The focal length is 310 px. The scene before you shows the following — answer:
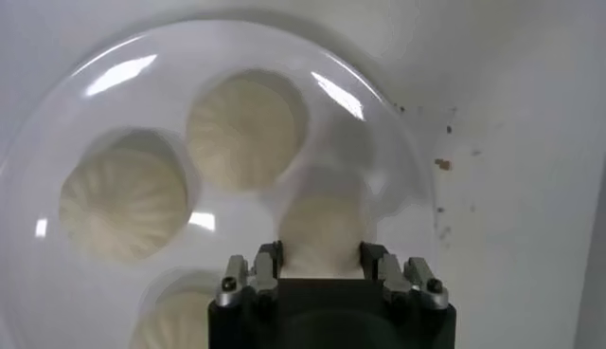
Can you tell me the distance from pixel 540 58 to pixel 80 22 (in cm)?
37.5

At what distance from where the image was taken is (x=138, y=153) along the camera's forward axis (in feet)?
0.74

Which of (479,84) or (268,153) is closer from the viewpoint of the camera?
(268,153)

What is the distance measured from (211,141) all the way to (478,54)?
0.23 metres

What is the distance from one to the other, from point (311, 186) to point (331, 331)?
0.14 meters

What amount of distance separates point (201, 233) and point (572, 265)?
329 millimetres

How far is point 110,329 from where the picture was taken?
24.2 cm

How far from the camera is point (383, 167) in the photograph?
248 millimetres

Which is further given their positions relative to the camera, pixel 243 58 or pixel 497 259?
pixel 497 259

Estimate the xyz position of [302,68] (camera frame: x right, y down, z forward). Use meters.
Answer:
(-0.003, -0.081, 0.234)

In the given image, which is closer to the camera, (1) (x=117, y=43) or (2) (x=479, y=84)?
(1) (x=117, y=43)

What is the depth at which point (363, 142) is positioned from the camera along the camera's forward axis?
0.25 m

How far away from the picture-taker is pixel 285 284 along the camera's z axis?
0.528 ft

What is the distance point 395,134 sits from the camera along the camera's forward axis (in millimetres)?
241

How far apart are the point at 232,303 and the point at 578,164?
314 mm

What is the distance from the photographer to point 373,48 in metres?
0.25

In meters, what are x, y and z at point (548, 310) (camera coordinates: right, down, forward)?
(0.221, 0.123, 0.281)

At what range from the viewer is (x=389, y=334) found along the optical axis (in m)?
0.13

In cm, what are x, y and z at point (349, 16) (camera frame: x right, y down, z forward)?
(3.5, -12.9, 25.0)

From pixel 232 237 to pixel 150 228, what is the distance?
0.203 ft

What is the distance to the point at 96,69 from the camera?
215mm
